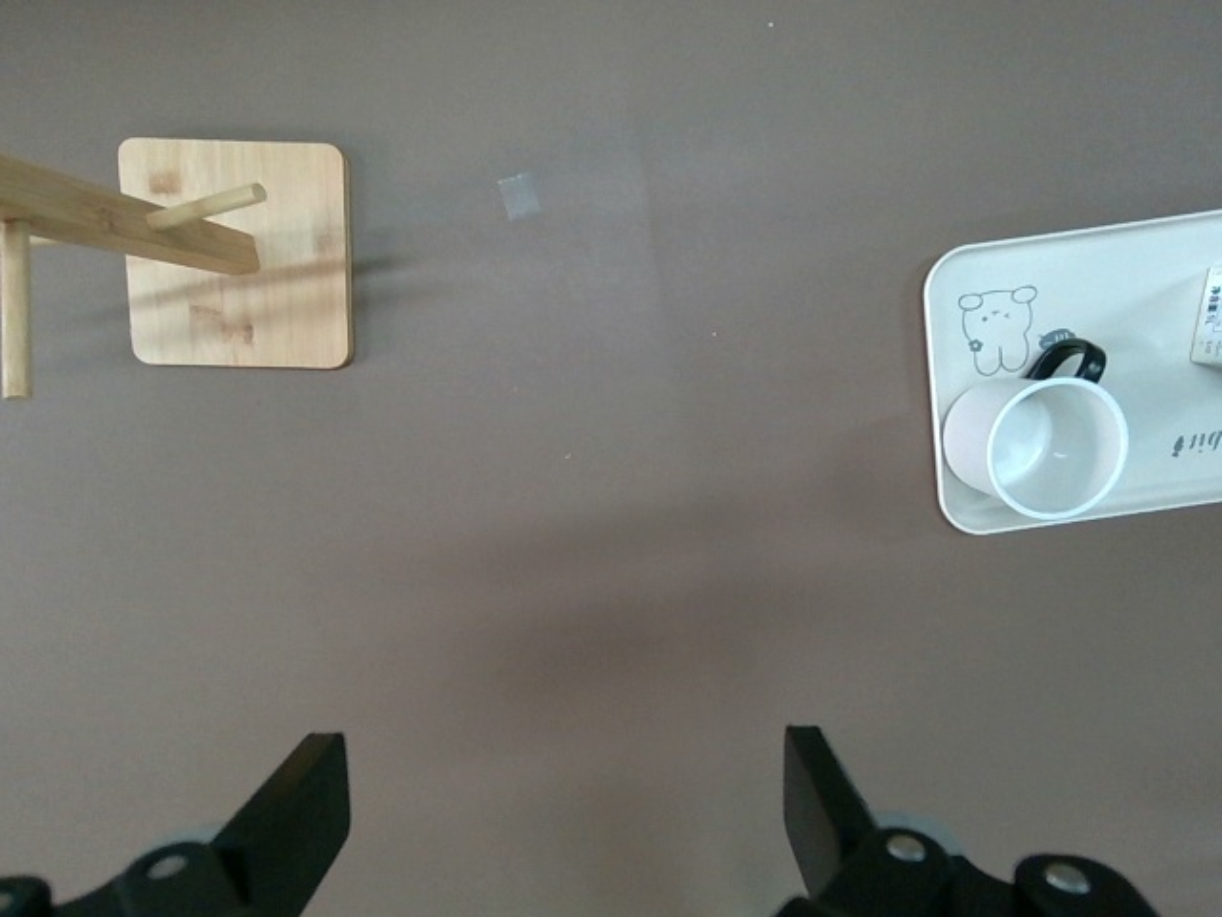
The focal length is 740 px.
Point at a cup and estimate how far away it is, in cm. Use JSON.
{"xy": [1037, 440], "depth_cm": 56.9}
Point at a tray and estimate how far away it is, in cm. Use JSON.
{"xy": [1121, 287], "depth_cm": 55.0}
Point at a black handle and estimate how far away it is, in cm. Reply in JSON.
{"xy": [1066, 348], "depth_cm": 52.7}
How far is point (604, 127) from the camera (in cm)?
53.1
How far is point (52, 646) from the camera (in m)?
0.58
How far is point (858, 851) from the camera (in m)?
0.11
